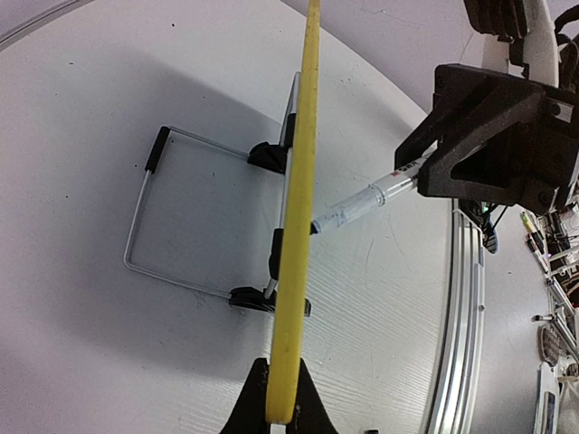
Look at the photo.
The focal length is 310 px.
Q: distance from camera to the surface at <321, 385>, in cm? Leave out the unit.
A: 26.6
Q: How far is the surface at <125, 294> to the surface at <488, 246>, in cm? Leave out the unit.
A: 61.0
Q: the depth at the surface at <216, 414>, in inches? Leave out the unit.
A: 8.4
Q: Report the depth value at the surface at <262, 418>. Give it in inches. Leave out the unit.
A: 2.4
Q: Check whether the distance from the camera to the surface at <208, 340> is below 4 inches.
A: nope
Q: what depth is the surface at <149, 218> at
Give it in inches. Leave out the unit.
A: 10.3
